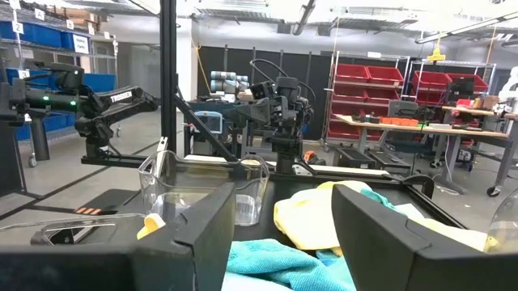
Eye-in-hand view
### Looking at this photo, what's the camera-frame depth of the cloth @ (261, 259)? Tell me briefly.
Depth: 28.3 cm.

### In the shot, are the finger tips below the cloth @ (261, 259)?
No.

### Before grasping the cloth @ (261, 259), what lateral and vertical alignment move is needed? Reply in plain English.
1.0 cm left and 15.7 cm down in the gripper's own frame.

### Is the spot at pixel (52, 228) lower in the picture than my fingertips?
Yes.

